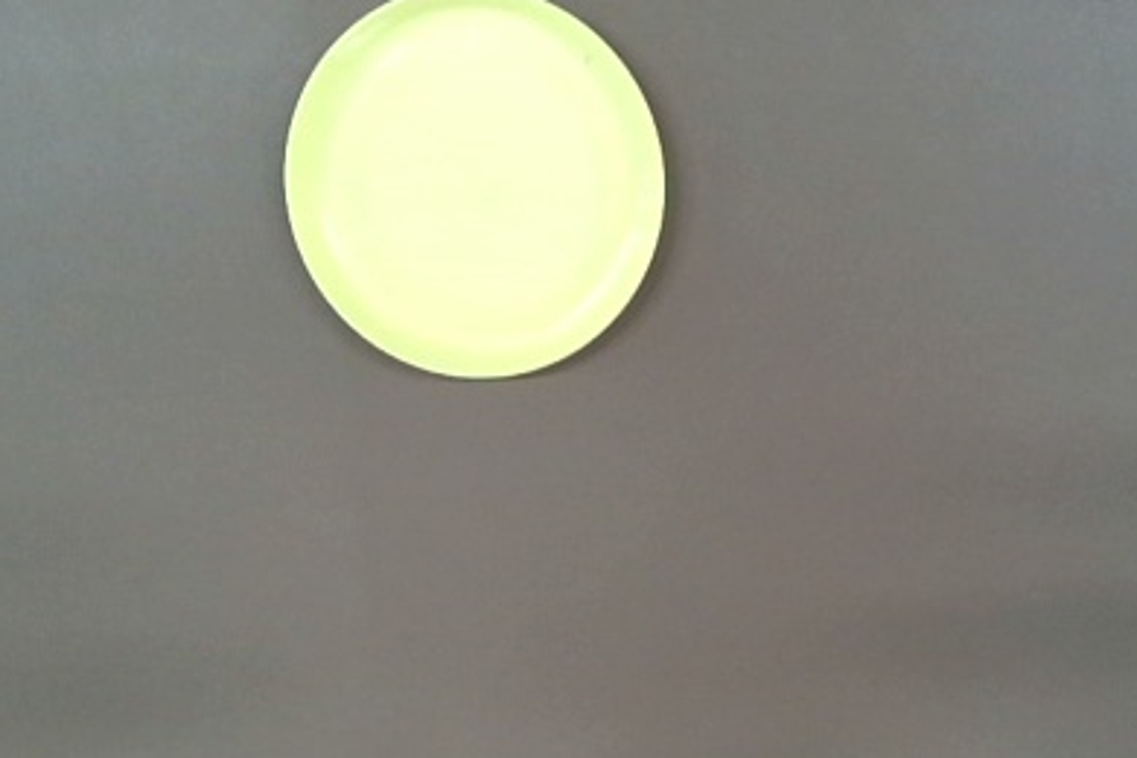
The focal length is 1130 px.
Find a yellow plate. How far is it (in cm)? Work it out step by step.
Position in the image: (473, 176)
Endpoints: (335, 43), (614, 321)
Size in the image = √((614 − 335)² + (321 − 43)²) = 394 px
Real size ≈ 18.7 cm
Depth = focal length × real size / size in the image = 1130 × 18.7 / 394 = 53.6 cm
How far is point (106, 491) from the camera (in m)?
0.61
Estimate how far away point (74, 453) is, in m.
0.60
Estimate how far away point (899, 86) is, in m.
0.55
